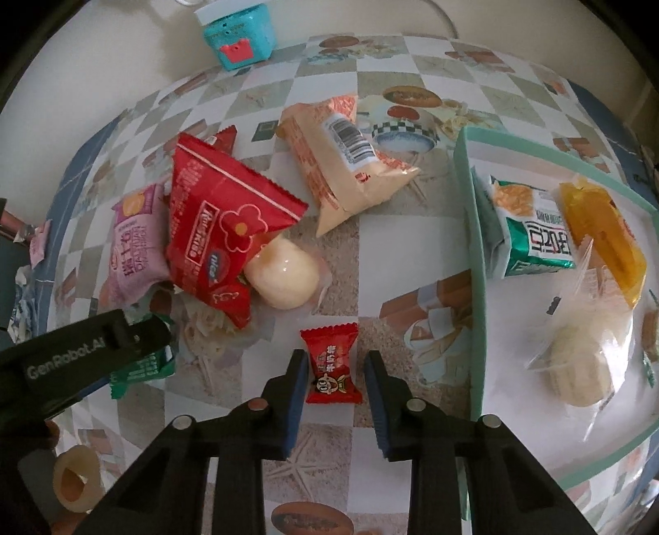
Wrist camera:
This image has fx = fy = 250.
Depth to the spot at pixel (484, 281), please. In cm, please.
9.9 cm
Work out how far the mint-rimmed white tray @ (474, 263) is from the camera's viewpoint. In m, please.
0.119 m
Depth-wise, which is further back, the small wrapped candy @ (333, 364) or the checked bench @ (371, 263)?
the checked bench
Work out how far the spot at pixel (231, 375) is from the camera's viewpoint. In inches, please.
5.4 in
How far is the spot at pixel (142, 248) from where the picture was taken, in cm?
13.3 cm
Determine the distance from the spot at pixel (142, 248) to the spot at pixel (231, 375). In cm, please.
10.4 cm
